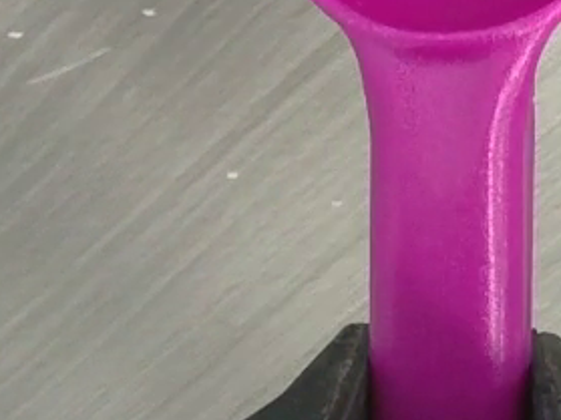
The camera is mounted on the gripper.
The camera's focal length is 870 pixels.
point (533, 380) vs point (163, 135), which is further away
Point (163, 135)

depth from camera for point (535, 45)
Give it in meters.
0.111 m

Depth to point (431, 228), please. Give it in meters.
0.114 m

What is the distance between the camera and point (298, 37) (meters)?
0.360 m

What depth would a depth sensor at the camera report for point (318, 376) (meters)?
0.115 m

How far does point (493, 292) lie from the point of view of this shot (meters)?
0.112 m

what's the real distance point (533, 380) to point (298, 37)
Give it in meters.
0.268 m

